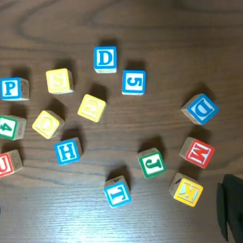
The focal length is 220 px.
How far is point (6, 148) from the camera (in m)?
0.34
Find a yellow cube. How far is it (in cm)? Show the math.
Position in the image: (59, 79)
Edges: (46, 83), (72, 80)
Span in the image = sqrt((72 - 46)**2 + (83 - 80)**2) = 26 px
Actual span ~ 3.5 cm
Distance = focal length * actual span / span in the image = 220 * 3.5 / 26 = 29.6 cm
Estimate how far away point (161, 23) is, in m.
0.32
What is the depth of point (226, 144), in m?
0.31
